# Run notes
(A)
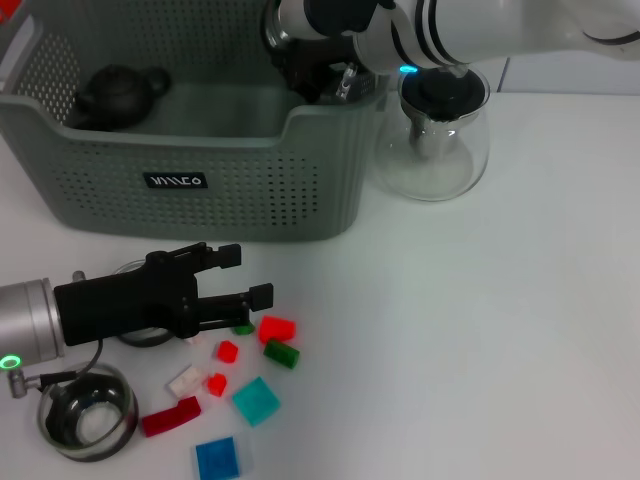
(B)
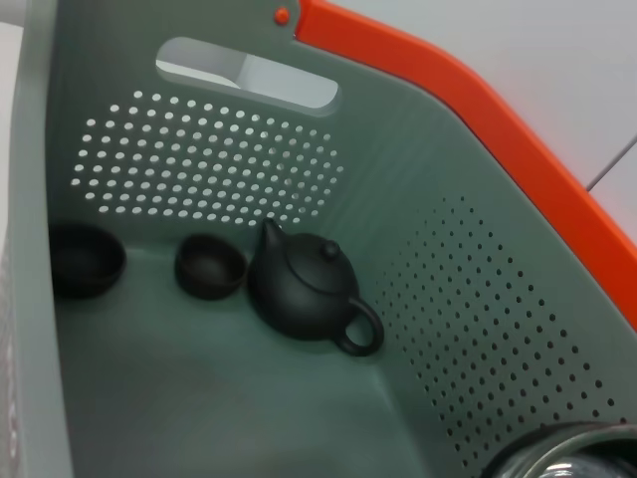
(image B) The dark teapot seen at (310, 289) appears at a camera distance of 0.395m.
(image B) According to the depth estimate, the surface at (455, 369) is 0.373m from the camera.
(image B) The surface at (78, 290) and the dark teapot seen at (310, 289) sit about 0.140m from each other.
